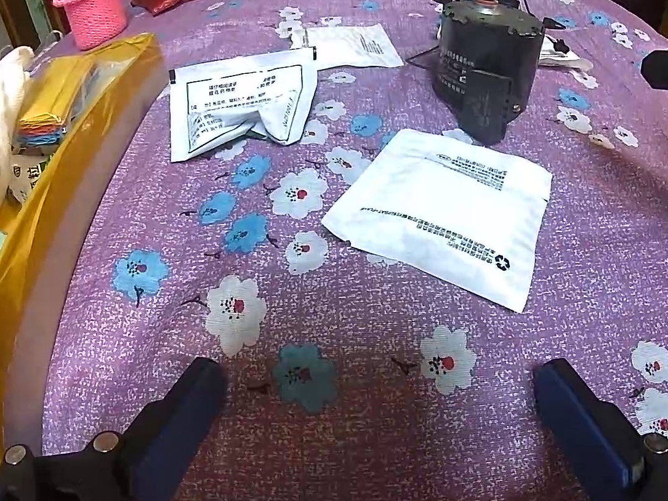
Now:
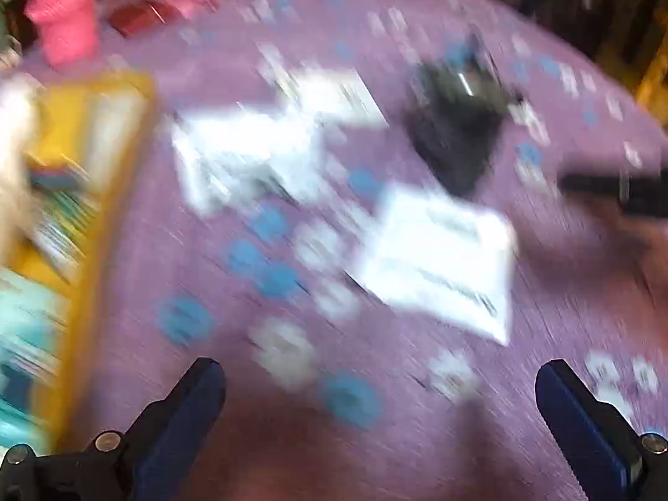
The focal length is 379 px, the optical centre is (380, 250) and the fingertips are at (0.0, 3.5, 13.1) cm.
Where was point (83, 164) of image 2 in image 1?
[65, 119]
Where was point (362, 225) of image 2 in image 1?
[356, 171]
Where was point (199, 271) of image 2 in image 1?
[168, 224]
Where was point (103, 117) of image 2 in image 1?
[95, 77]
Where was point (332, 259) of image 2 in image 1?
[312, 207]
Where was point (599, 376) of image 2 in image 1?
[648, 375]
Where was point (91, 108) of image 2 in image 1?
[87, 70]
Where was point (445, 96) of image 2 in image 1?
[458, 21]
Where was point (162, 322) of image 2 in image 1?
[119, 277]
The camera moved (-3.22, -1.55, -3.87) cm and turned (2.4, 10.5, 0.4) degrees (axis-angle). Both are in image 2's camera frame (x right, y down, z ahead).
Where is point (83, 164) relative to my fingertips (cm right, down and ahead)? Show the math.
Same point in image 1: (65, 119)
Lens distortion: too large to triangulate
Depth by eye: about 16.3 cm
Right of the camera: about -17.0 cm
Down from the camera: about -5.0 cm
Offset = (right, down, depth) - fingertips = (-17.0, -5.0, 16.3) - (0.0, 3.5, 13.1) = (-17.0, -8.5, 3.2) cm
Would closing now pinch that exact spot? no
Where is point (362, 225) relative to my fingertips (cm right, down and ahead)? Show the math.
Same point in image 1: (356, 171)
Lens distortion: small
Corrected for the turn = (356, 171) rotated by (-2.4, -10.5, -0.4) degrees = (285, 186)
Shift in x = 285 - 362 = -77 px
Pixels from centre = 285 - 380 = -95 px
Depth = (focal length * move right - pixels from centre * move ahead) / shift = (379 * (-3.22) - (-95) * (-3.87)) / (-77) = (-1220.38 - 367.65) / (-77) = -1588.03 / (-77) = 20.6 cm
Right of the camera = (x - centre x) * depth / focal length = (362 - 380) * 20.6 / 379 = -1.0 cm
Down from the camera = (y - centre y) * depth / focal length = (225 - 250) * 20.6 / 379 = -1.4 cm
Offset = (right, down, depth) - fingertips = (-1.0, -1.4, 20.6) - (0.0, 3.5, 13.1) = (-1.0, -4.9, 7.5) cm
Would closing now pinch that exact spot? no
